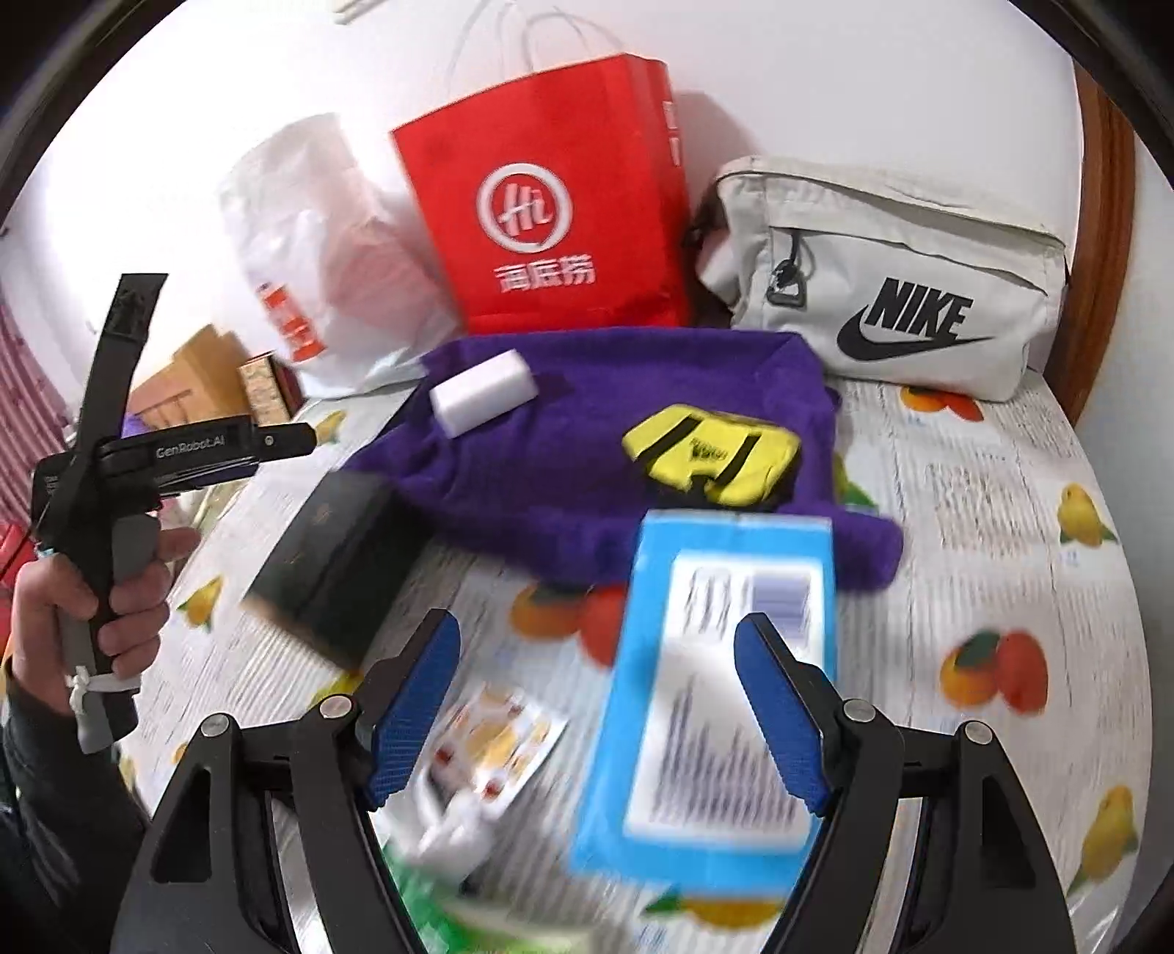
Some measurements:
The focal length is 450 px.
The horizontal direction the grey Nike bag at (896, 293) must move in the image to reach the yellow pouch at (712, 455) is left.
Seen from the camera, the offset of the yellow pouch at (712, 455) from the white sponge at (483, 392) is 16.3 cm right, 5.8 cm down and 7.6 cm back.
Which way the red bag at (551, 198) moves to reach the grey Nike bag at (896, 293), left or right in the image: right.
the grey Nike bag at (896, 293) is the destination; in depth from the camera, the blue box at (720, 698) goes farther
